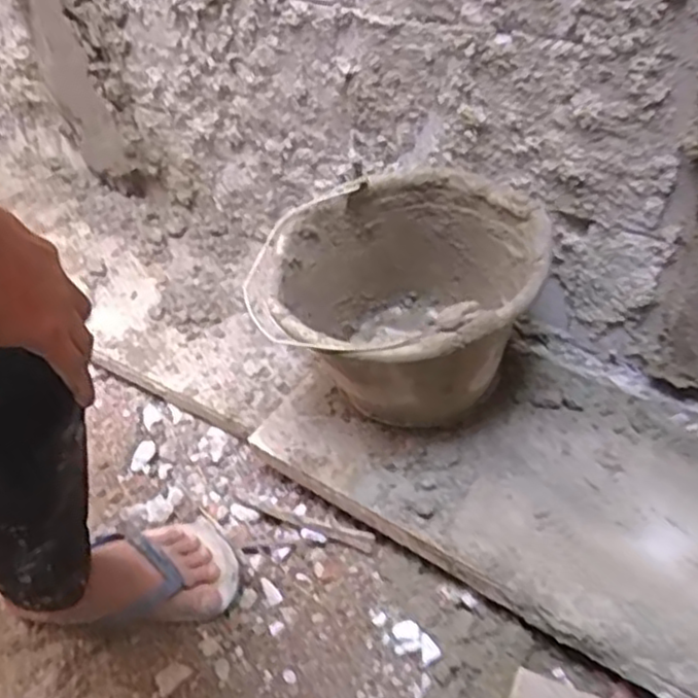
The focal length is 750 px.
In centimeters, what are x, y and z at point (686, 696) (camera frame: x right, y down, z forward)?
(30.5, 31.5, 67.9)

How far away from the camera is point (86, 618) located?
0.844 metres

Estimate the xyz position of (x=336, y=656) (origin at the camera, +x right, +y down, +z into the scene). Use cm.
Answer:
(-1.4, 33.6, 82.0)

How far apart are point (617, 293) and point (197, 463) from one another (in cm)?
58.4

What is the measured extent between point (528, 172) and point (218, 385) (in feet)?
1.613

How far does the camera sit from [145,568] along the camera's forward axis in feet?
2.836

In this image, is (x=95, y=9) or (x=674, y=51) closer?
(x=674, y=51)

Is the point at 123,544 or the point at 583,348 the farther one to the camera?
the point at 583,348

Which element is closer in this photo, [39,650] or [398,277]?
[39,650]

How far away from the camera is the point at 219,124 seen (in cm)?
107.1

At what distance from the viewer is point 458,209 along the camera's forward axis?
90.2 cm

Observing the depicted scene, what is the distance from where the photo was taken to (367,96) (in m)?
0.912

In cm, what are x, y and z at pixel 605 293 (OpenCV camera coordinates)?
(31.5, -6.7, 91.3)

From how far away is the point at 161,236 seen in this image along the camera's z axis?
1.213 meters

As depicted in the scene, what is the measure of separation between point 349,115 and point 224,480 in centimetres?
50.0

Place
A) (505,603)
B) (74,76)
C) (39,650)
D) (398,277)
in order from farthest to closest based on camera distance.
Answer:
(74,76)
(398,277)
(39,650)
(505,603)

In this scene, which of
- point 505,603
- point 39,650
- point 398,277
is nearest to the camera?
point 505,603

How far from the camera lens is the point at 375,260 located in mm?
946

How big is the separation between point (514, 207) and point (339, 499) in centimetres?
39.6

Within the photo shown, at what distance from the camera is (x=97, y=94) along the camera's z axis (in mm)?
1142

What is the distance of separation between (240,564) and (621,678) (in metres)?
0.431

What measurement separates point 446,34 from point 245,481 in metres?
0.596

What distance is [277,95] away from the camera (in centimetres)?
97.9
